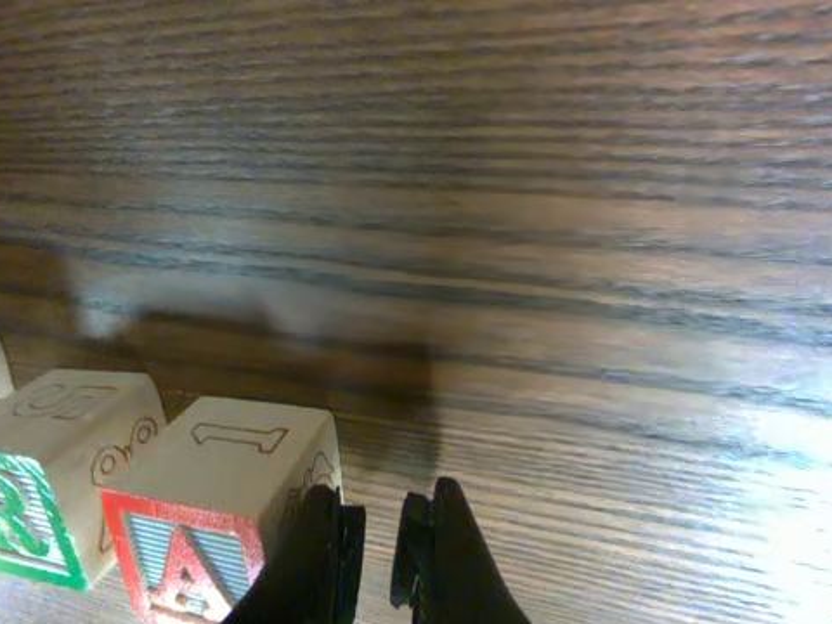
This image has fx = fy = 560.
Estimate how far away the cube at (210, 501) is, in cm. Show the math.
Physical span ≈ 4.3 cm
Endpoints: (127, 589), (301, 407)
Span in the image = √((301 - 127)² + (589 - 407)²) = 252 px
Depth = focal length · physical span / span in the image = 560 · 4.3 / 252 = 9.6 cm
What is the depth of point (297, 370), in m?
0.106
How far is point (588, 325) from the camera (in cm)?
8.5
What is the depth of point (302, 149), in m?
0.090
